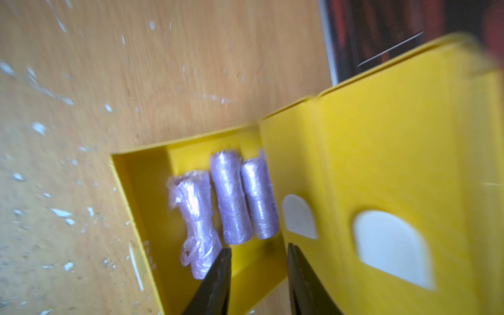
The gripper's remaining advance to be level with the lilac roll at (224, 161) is 128 mm.
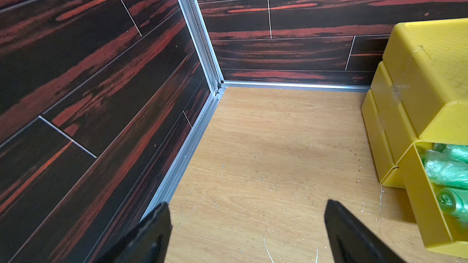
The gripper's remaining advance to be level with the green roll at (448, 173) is 125 mm.
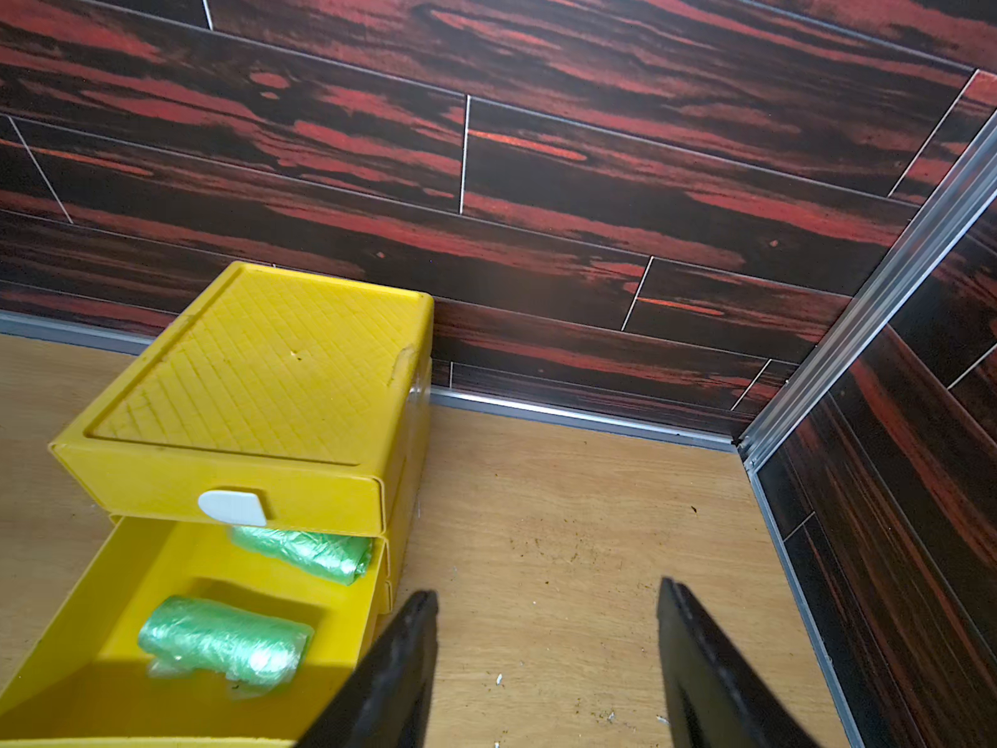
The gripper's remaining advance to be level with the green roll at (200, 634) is 118 mm.
